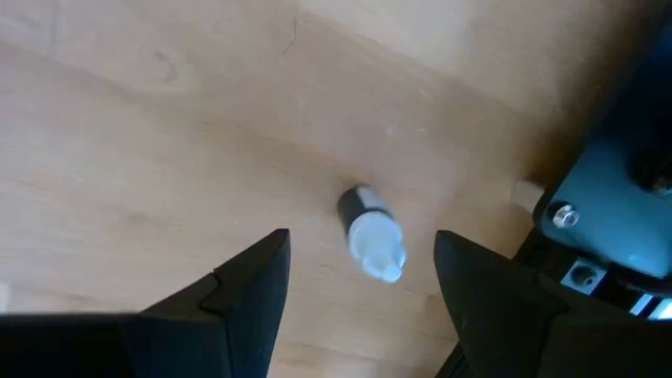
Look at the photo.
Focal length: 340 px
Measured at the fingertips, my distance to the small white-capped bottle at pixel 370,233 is 0.5 cm.
